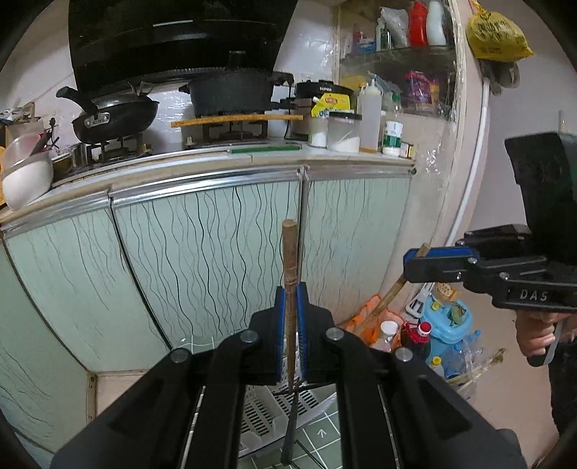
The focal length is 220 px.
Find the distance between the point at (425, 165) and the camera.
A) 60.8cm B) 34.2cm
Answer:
A
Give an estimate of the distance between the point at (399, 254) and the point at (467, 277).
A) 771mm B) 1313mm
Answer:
A
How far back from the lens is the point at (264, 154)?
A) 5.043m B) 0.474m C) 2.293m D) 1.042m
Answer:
B
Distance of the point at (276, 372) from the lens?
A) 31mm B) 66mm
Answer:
B
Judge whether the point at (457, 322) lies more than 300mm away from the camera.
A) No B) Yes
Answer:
B
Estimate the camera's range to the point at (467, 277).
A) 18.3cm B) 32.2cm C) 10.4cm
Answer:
C
